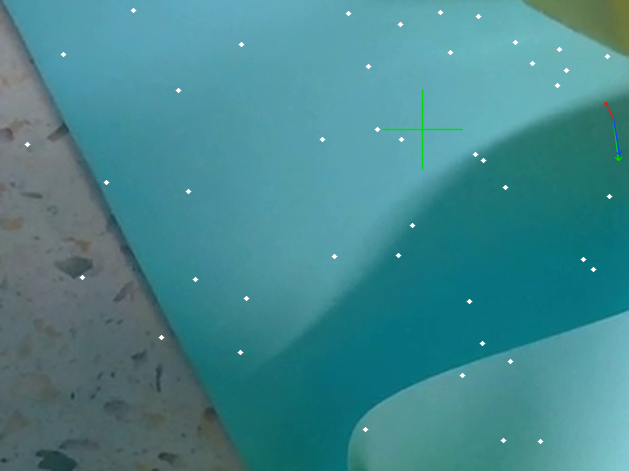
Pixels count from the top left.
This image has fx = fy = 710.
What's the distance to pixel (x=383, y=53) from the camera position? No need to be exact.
101 millimeters.
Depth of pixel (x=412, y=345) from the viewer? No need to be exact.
102 millimeters.
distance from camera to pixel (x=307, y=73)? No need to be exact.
99 millimeters.
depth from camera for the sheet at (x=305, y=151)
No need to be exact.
99 millimeters.
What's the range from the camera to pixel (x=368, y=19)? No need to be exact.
100 millimeters.
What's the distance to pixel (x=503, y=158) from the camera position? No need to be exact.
105 millimeters.
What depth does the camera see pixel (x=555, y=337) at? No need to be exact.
100 millimeters.
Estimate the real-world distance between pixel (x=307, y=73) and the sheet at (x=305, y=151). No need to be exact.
11 millimeters.
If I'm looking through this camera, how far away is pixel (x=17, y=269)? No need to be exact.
93 millimeters.
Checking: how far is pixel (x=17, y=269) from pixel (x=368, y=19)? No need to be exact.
59 millimeters.
